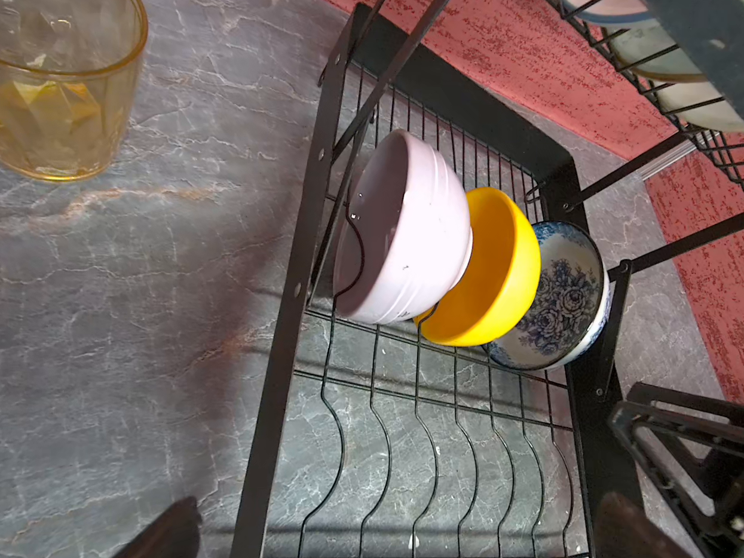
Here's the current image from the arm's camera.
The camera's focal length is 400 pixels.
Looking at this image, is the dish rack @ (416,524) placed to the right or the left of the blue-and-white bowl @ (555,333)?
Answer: Left
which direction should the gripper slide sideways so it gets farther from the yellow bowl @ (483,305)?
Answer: Left
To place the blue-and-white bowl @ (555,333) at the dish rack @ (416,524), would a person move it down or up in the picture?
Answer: Down
